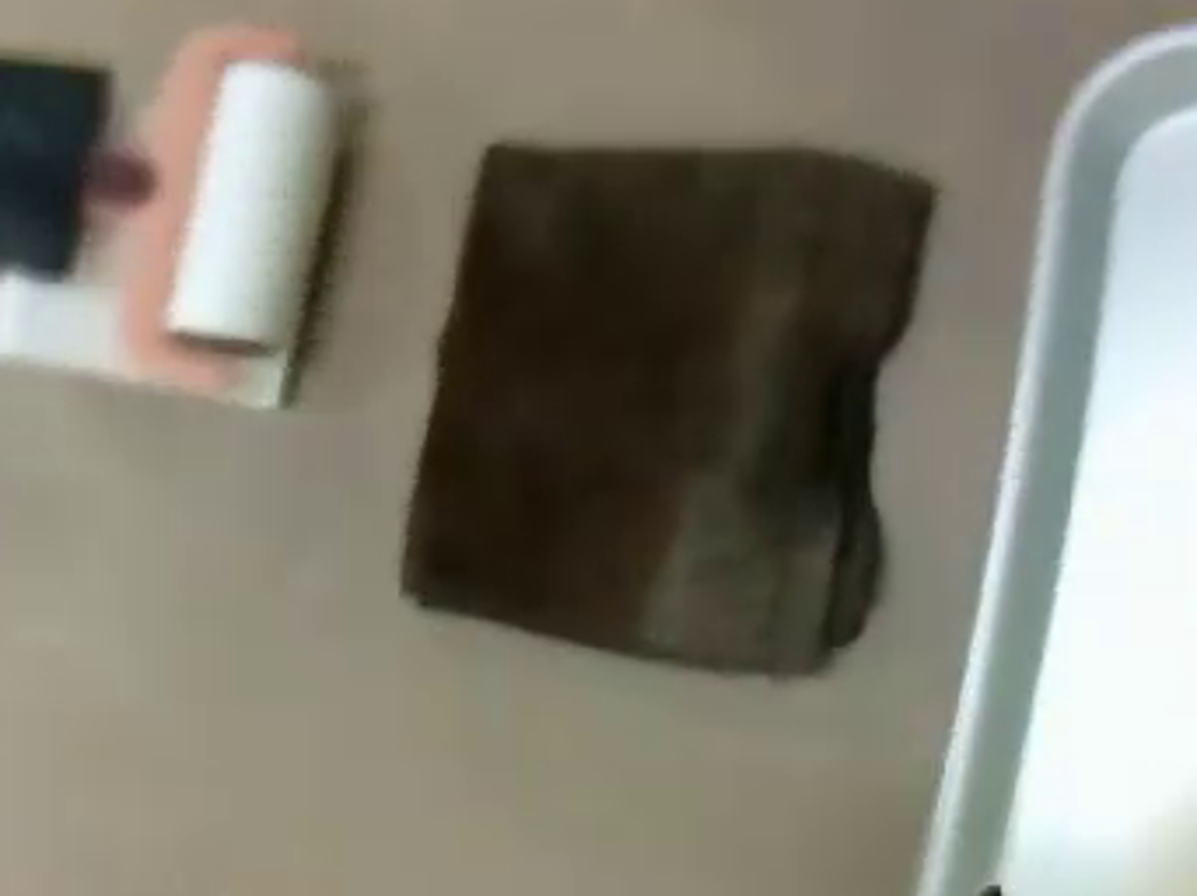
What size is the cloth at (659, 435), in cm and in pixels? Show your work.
Real size ≈ 16.4 cm
Edges: (628, 656), (701, 150)
Size in the image = √((701 - 628)² + (656 - 150)²) = 511 px
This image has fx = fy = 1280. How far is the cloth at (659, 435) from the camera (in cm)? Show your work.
Distance = focal length · real size / size in the image = 1280 · 16.4 / 511 = 41.1 cm
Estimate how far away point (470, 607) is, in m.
0.428
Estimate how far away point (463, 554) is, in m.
0.430
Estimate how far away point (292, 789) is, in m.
0.475
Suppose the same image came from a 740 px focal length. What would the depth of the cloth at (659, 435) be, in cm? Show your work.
Distance = focal length · real size / size in the image = 740 · 16.4 / 511 = 23.7 cm
